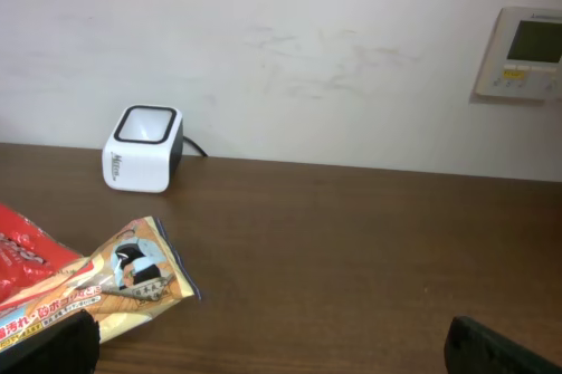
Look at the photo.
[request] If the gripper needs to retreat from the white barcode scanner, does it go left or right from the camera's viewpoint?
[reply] Right
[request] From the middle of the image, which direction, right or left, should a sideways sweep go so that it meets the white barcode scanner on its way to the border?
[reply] Left
